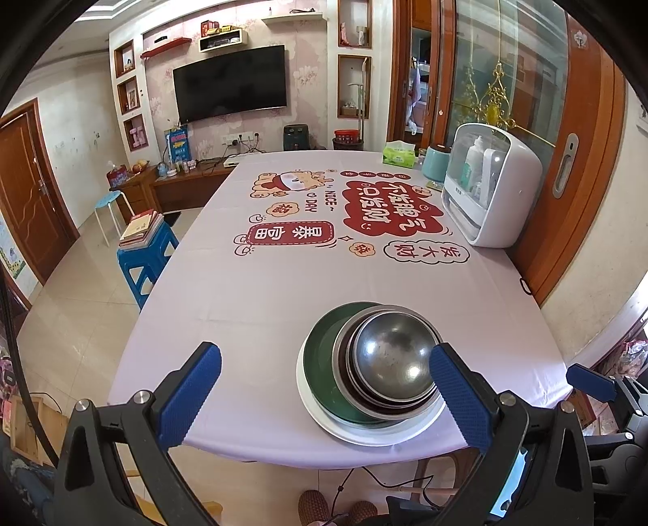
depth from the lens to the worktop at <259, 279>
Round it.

48 centimeters.

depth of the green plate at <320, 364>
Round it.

31 centimeters.

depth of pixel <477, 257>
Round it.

52 centimeters.

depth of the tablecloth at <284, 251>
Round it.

54 centimeters.

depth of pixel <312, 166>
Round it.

91 centimeters.

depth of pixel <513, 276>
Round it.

48 centimeters.

